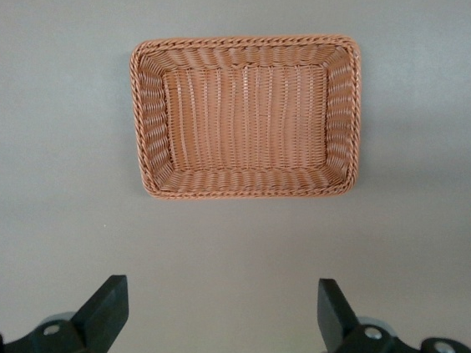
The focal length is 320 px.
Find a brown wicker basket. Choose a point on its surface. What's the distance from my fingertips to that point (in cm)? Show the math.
Where the fingertips would meet: at (223, 296), depth: about 16.4 cm
Brown wicker basket: at (244, 116), depth: about 55.2 cm
Forward = object depth - fingertip depth = 55.2 - 16.4 = 38.8 cm
Right of the fingertips: about 1.1 cm
Down from the fingertips: about -16.0 cm
Distance = sqrt(forward^2 + right^2 + down^2) = sqrt(38.8^2 + 1.1^2 + (-16.0)^2) = 42.0 cm
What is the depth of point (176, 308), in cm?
63.7
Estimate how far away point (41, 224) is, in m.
0.60
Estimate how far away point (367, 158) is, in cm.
57.0
